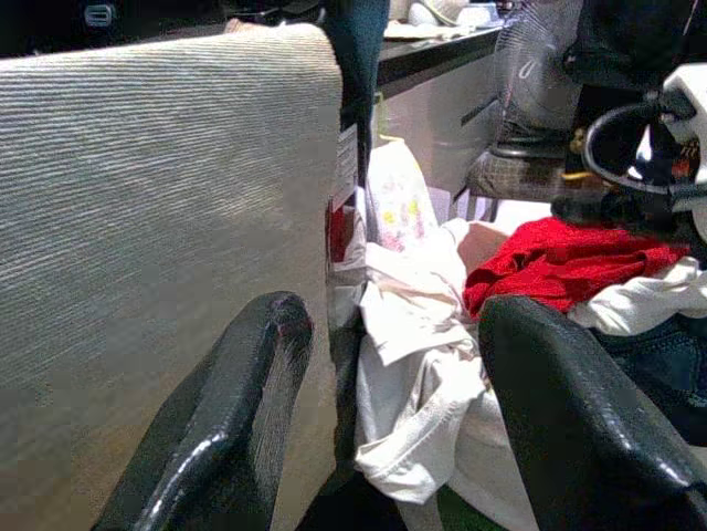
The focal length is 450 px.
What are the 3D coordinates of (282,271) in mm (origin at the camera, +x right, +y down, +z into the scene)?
(-43, 2, 250)

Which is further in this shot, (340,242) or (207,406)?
(340,242)

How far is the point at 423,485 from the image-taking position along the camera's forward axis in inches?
15.07

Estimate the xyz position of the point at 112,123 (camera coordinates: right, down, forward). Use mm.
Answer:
(-78, -46, 141)

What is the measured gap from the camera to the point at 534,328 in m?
0.080

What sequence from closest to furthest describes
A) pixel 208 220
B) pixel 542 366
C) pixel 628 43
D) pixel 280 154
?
pixel 542 366 < pixel 208 220 < pixel 280 154 < pixel 628 43

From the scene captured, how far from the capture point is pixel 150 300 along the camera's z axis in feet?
0.553

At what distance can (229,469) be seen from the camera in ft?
0.192

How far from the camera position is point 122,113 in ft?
0.470

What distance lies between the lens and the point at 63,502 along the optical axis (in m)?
0.160

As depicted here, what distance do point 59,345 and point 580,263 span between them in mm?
402

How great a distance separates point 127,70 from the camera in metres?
0.146

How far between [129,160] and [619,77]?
108.7 cm

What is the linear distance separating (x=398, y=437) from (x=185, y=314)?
0.253 metres

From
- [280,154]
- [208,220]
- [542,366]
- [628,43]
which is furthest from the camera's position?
[628,43]

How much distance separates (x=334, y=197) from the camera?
0.302m

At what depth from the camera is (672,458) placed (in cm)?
5.6

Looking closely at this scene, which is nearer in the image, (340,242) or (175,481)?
(175,481)

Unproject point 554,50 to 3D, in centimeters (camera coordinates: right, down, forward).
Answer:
(53.7, -59.8, 121.8)

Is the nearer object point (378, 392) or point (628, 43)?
point (378, 392)

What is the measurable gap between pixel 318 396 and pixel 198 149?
0.220 meters

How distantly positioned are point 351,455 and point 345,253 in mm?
202

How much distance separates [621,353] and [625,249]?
0.312 feet
